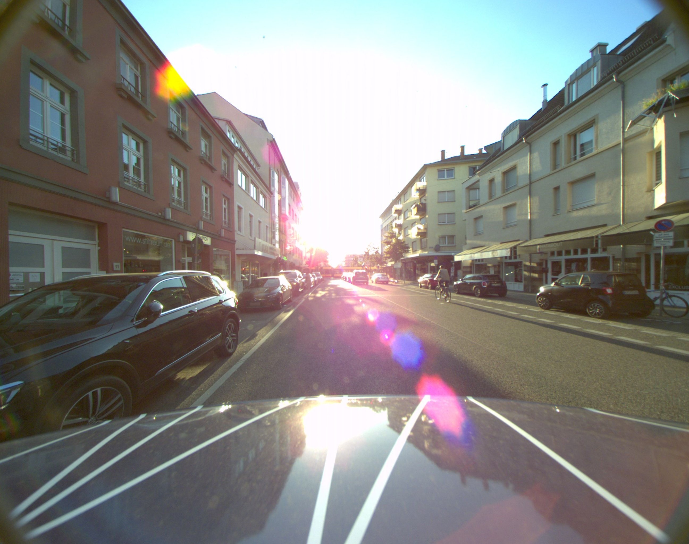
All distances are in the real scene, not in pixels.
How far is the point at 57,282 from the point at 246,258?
1106cm

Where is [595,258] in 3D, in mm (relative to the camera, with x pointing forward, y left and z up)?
(12513, -12930, 827)

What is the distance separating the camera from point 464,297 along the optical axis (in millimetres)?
15411

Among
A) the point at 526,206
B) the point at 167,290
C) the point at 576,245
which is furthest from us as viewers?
the point at 526,206

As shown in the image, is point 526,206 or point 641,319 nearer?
point 641,319

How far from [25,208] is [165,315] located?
506cm

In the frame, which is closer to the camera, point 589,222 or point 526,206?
point 589,222

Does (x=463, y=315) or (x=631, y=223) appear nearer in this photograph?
(x=463, y=315)

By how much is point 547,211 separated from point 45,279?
72.7 ft

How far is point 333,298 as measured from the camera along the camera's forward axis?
1481cm

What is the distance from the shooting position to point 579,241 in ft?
38.8

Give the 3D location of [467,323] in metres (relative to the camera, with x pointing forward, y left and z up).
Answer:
(7.80, -3.93, -1.56)

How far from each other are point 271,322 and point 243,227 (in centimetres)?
1205

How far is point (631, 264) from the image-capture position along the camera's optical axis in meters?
10.8

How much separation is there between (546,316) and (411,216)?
111 feet

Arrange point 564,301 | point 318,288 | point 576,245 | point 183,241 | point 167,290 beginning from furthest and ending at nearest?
point 318,288
point 576,245
point 183,241
point 564,301
point 167,290

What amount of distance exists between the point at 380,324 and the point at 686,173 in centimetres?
1254

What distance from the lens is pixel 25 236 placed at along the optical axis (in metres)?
5.46

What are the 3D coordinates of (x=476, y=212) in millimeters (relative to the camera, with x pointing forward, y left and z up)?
(22355, -12105, 5747)

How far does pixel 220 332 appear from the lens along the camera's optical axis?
172 inches

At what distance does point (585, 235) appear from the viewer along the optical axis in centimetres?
1278

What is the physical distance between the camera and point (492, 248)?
19.0m

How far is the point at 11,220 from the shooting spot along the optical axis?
17.2ft
